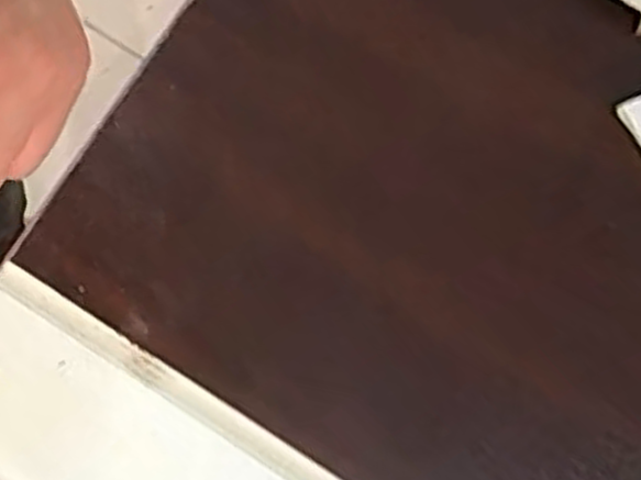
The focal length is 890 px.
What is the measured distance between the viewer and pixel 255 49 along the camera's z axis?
11.47 inches

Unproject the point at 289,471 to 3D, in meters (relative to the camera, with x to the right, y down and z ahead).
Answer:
(-0.010, 0.068, 0.267)

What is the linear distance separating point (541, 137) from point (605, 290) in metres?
0.052

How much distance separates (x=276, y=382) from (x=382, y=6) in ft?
0.427

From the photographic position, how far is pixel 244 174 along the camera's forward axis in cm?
28.5

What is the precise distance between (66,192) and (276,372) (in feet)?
0.282

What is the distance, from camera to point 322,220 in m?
0.287

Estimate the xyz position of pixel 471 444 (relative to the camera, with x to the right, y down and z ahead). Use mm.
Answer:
(44, 61, 281)

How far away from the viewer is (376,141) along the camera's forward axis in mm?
295

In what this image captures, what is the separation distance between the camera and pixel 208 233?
27.8cm

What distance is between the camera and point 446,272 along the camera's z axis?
0.291m

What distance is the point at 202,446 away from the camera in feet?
0.867

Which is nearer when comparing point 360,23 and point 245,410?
point 245,410

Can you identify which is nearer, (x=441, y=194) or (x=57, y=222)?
(x=57, y=222)

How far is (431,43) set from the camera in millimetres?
304

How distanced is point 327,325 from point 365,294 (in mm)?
16

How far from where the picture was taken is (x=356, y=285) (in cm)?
28.4

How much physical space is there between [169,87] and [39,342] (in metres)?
0.091

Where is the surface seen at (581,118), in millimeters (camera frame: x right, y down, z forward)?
(83, -40, 305)

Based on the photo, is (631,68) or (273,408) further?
(631,68)

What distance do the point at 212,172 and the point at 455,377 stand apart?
0.320 ft
